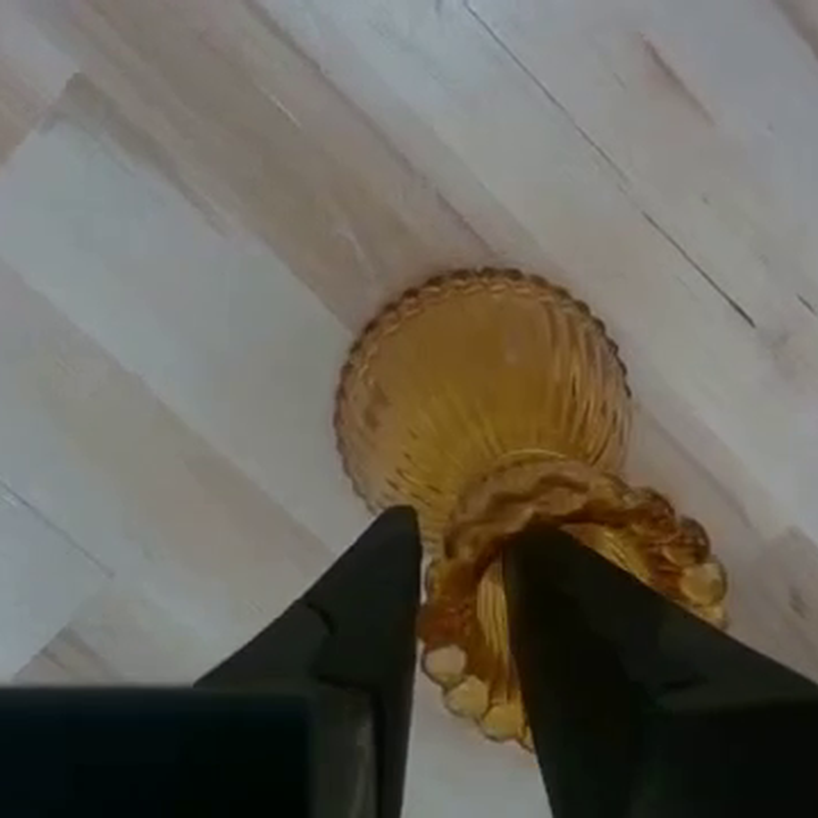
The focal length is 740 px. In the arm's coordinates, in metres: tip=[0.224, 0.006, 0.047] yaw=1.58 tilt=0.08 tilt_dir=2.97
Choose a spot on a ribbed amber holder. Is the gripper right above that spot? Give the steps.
Ribbed amber holder: pixel (480, 419)
Spot straight below the gripper: (466, 540)
Error right in the picture ≈ 0.003 m
Error up in the picture ≈ 0.014 m
Picture right, in the arm's axes = (cos(yaw), sin(yaw)) = (cos(1.58), sin(1.58)) = (-0.009, 1.000)
Picture up, in the arm's axes = (-sin(yaw), cos(yaw)) = (-1.000, -0.009)
Move = error right · picture right + error up · picture up = 0.003 · (-0.009, 1.000) + 0.014 · (-1.000, -0.009) = (-0.014, 0.003) m
Target = tip + move = (0.224, 0.006) + (-0.014, 0.003) = (0.210, 0.009) m
Distance to move = √((-0.014)² + 0.003²) = 0.014 m
Lined up (within 0.02 m)? 0.014 < 0.02, so yes
